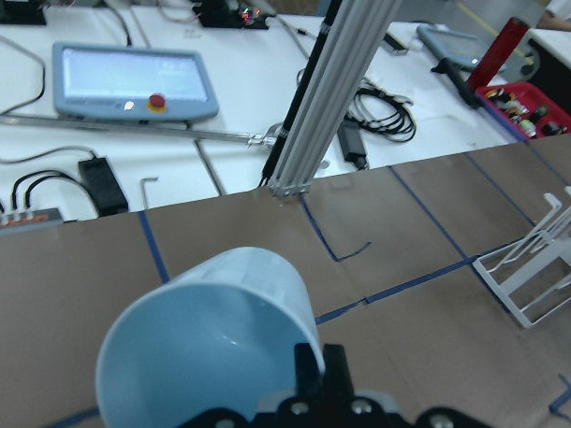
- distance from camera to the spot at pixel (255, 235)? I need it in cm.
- 63.9 centimetres from the camera.
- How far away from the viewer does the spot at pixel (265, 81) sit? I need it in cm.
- I'd estimate 105.7 centimetres.
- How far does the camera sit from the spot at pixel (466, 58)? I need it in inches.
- Roughly 56.9 inches from the viewpoint.
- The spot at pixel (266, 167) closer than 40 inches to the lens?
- yes
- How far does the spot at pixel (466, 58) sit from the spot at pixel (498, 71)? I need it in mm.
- Looks like 150 millimetres.
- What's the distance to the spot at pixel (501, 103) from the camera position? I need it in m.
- It's 1.317 metres away.
